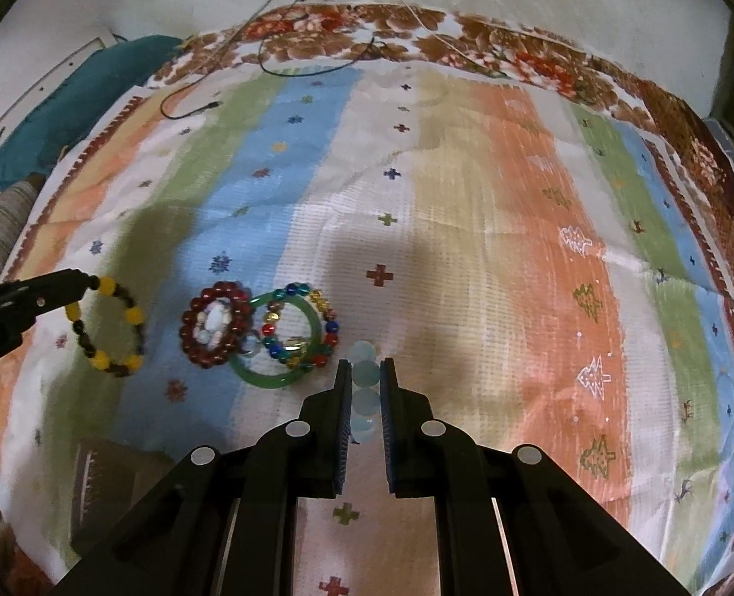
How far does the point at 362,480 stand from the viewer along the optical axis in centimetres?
16.8

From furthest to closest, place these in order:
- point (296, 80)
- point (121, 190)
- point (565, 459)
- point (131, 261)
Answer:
point (296, 80)
point (121, 190)
point (131, 261)
point (565, 459)

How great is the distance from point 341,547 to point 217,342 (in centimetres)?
16.9

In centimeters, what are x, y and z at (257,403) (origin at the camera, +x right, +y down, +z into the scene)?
(-7.5, 7.3, 19.4)

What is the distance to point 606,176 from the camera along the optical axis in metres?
0.319

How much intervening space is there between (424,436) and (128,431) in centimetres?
24.1

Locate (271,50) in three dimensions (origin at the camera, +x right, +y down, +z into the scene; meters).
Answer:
(-0.217, -0.556, 0.501)

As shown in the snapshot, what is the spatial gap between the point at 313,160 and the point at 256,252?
13.0 centimetres

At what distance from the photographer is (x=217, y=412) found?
0.190 meters

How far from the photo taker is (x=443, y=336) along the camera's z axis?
0.697ft

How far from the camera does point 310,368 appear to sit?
0.204 m

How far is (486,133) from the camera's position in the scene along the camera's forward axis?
0.334 m

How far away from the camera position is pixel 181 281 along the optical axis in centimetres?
24.2

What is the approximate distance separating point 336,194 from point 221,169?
6.17 inches

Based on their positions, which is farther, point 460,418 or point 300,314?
point 300,314

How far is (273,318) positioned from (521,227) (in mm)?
231

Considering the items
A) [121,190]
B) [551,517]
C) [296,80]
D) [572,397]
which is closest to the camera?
[551,517]

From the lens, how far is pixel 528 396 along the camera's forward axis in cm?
19.1

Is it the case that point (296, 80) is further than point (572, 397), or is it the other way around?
point (296, 80)

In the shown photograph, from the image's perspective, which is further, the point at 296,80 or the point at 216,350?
the point at 296,80

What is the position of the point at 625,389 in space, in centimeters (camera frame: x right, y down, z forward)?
(22.0, 7.8, 18.6)

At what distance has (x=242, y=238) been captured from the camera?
0.259 metres

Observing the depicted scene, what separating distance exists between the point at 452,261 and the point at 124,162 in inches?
20.21
